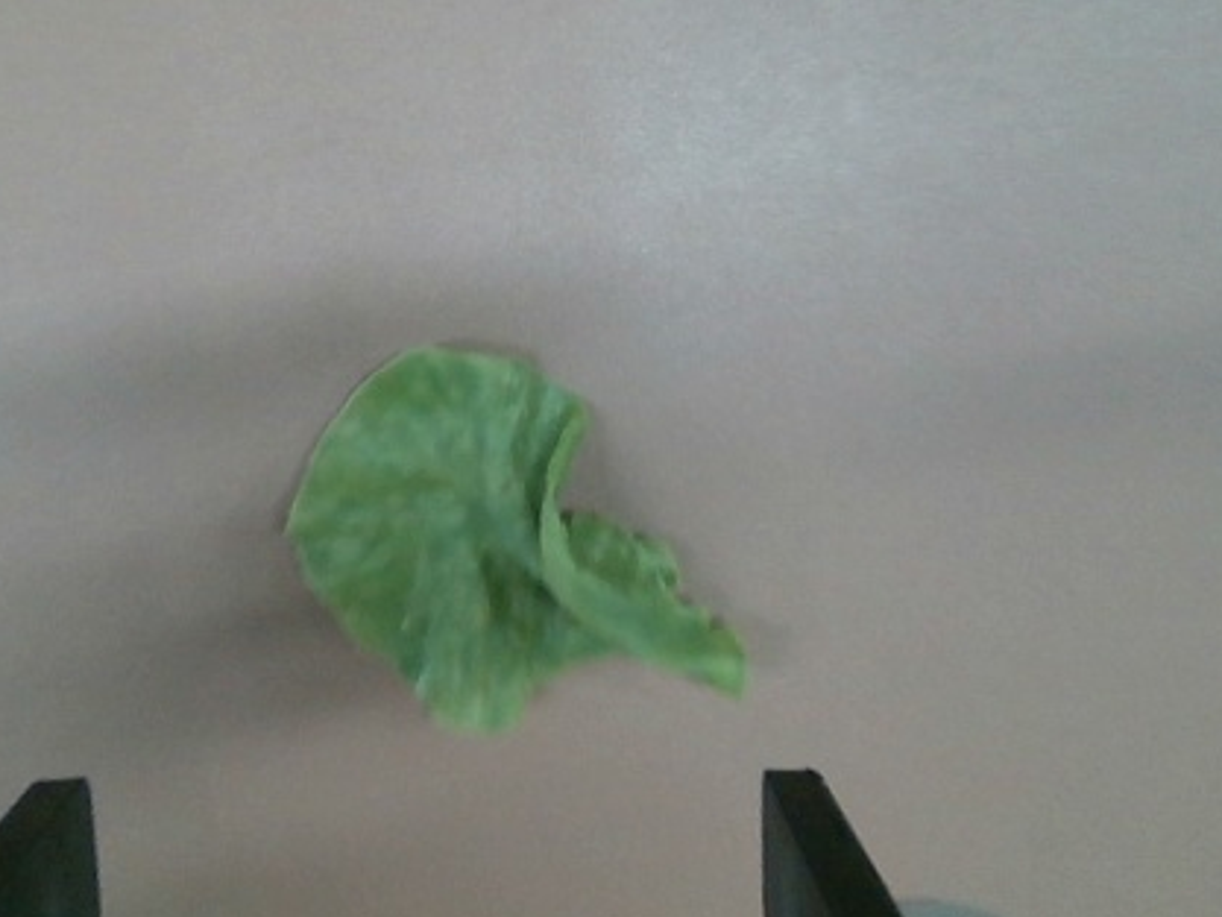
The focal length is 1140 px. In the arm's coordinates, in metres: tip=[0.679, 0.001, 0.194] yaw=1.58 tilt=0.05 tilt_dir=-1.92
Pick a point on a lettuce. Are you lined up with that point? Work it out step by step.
Lettuce: at (487, 543)
Spot straight below the gripper: (500, 503)
Offset right in the picture ≈ -0.005 m
Offset up in the picture ≈ -0.013 m
Picture right, in the arm's axes = (cos(yaw), sin(yaw)) = (cos(1.58), sin(1.58)) = (-0.009, 1.000)
Picture up, in the arm's axes = (-sin(yaw), cos(yaw)) = (-1.000, -0.009)
Move = offset right × picture right + offset up × picture up = -0.005 × (-0.009, 1.000) + (-0.013) × (-1.000, -0.009) = (0.013, -0.005) m
New position = tip + move = (0.679, 0.001) + (0.013, -0.005) = (0.692, -0.004) m
Distance to move = √(0.013² + (-0.005)²) = 0.014 m
Lined up (within 0.02 m)? 0.014 < 0.02, so yes
